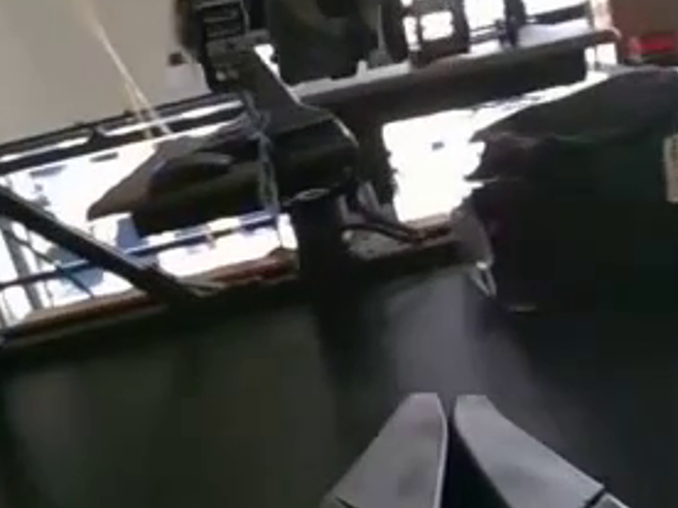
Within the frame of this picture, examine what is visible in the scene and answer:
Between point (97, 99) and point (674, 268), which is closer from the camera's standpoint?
point (674, 268)

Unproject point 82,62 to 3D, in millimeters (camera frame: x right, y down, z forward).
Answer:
(-1023, -764, 3265)

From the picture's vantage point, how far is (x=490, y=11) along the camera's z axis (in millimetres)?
1525

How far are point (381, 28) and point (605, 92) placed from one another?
7.34 inches

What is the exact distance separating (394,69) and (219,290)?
1.714ft

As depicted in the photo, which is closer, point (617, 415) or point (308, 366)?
point (617, 415)

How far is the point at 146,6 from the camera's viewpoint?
319.6cm

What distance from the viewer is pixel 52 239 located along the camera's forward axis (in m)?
0.751

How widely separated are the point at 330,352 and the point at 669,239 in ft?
0.885

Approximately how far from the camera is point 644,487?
37.0 cm

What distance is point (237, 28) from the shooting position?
0.525m

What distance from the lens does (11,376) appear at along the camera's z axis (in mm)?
744

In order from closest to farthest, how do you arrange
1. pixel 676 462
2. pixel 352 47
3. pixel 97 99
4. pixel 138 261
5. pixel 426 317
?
pixel 676 462, pixel 352 47, pixel 426 317, pixel 138 261, pixel 97 99

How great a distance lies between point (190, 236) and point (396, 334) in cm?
58.3

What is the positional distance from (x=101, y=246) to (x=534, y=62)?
0.649 meters

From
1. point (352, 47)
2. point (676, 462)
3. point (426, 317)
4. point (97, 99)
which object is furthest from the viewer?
point (97, 99)

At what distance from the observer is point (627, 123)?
0.571m

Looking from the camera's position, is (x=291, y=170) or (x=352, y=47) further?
(x=291, y=170)

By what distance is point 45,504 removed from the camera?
1.612ft

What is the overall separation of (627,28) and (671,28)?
0.125m

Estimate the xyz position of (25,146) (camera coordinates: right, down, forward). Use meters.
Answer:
(-1.291, -0.444, 3.366)

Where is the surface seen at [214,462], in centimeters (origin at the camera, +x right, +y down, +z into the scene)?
(-7.6, 12.9, 49.2)

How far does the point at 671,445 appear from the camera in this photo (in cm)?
39.5
